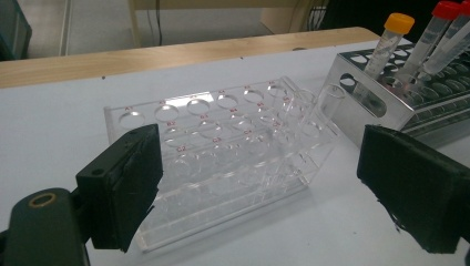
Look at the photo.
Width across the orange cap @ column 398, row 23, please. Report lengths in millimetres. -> 20
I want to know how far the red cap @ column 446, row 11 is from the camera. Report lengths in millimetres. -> 231
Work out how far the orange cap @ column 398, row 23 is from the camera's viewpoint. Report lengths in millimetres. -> 211
